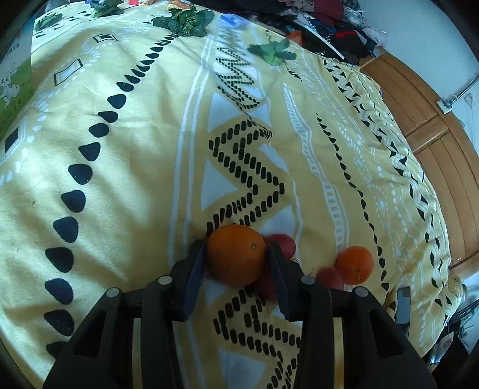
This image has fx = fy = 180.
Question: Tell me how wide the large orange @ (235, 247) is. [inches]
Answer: Approx. 1.4 inches.

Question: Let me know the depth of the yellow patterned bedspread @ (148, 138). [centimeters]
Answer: Approx. 12.0 centimeters.

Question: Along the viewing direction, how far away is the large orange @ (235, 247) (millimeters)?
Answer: Approx. 100 millimeters.

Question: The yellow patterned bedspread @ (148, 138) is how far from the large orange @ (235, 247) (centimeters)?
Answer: Approx. 9.9 centimeters.

